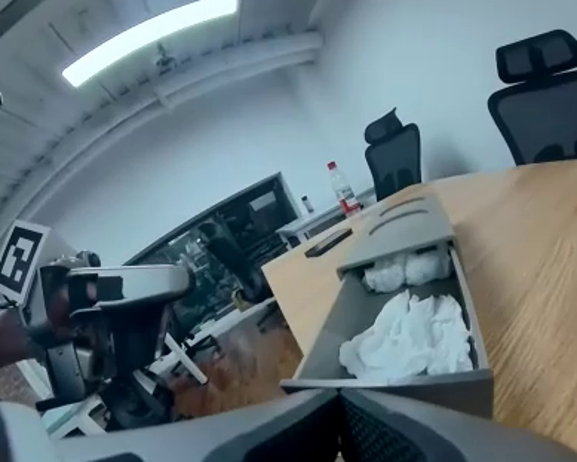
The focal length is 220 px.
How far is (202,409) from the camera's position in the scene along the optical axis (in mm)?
1374

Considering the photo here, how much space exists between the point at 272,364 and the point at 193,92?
8.576ft

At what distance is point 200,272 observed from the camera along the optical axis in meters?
2.784

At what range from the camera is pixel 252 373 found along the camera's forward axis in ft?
4.908

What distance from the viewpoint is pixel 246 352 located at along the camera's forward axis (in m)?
1.839

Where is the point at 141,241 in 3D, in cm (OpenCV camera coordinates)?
(-174.9, 5.8, 256.4)

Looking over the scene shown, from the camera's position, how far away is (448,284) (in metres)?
0.161

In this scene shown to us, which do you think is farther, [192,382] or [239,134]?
[239,134]

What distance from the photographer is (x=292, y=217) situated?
2.956m

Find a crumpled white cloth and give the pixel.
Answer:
(413, 333)

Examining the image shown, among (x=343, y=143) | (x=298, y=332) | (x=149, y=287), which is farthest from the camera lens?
(x=343, y=143)

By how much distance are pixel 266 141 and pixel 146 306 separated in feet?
9.367

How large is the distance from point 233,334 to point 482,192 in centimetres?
259.4

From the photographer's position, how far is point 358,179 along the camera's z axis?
102.05 inches

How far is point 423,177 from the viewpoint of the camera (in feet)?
5.751

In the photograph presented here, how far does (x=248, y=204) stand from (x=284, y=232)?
762 mm

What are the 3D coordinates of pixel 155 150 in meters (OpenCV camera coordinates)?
(-1.569, -0.971, 2.569)

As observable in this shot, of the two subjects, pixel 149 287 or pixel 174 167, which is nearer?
pixel 149 287
